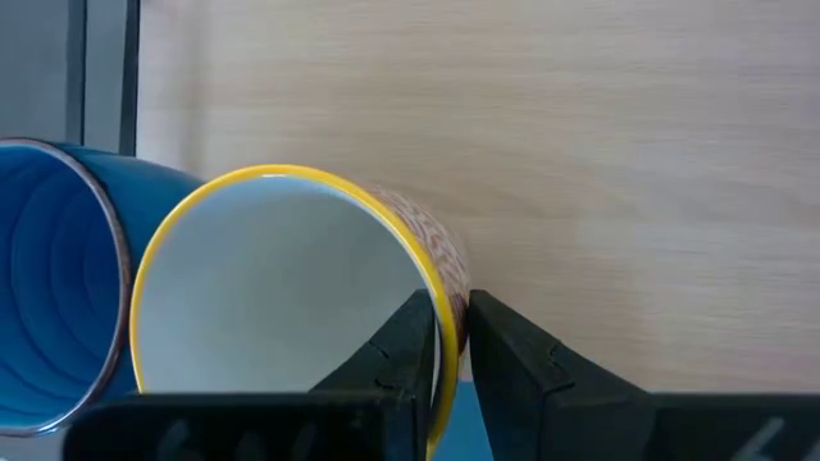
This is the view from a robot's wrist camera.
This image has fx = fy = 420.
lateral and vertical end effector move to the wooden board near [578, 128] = right by 6.0 centimeters / up by 3.7 centimeters
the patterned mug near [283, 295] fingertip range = 5.9 centimeters
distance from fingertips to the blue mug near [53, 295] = 15.4 centimeters
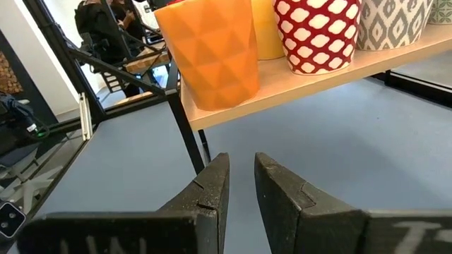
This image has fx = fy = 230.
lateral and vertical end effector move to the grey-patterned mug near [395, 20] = right by 15.8 centimeters / up by 7.6 centimeters
